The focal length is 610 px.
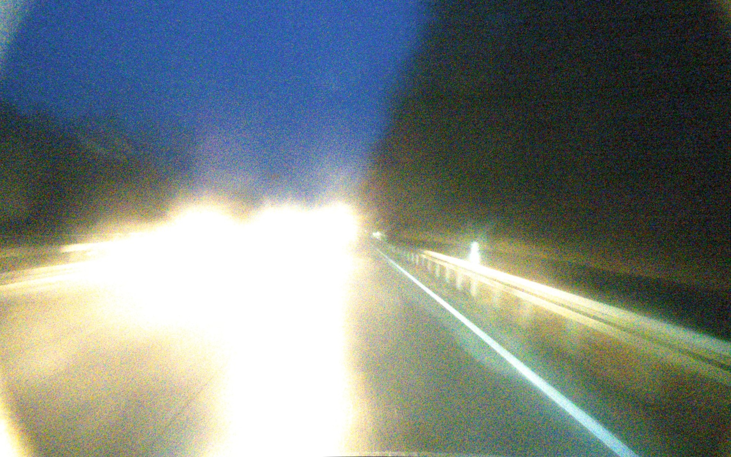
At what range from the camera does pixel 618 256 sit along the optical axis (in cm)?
1091

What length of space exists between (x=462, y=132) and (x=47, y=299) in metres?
26.6

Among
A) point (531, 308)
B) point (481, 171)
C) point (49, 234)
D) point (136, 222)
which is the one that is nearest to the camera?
point (531, 308)

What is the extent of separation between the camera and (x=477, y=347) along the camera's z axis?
8067mm

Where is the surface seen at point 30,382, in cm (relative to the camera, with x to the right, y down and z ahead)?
(-331, 146, 597)

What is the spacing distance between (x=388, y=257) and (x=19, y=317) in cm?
2236

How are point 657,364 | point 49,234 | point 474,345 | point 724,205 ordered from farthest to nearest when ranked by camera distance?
point 49,234
point 724,205
point 474,345
point 657,364

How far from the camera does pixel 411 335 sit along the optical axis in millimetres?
8838

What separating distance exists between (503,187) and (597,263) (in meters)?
16.7

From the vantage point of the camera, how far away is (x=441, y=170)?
47999 mm

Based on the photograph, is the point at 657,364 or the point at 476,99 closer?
the point at 657,364

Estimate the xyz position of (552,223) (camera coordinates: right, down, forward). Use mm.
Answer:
(5107, -26, 17346)

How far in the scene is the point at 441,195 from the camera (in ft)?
159

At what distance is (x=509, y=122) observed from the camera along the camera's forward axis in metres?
25.4

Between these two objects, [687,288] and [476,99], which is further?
[476,99]

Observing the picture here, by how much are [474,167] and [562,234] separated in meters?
18.8

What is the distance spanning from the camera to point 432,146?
128ft

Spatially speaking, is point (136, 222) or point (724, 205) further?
point (136, 222)

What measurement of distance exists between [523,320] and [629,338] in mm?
4449

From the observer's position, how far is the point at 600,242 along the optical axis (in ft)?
40.8

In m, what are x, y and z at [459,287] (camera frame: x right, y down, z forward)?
(2.29, 1.57, 16.05)

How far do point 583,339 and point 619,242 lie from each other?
3923mm

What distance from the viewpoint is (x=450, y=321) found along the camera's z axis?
10154 millimetres
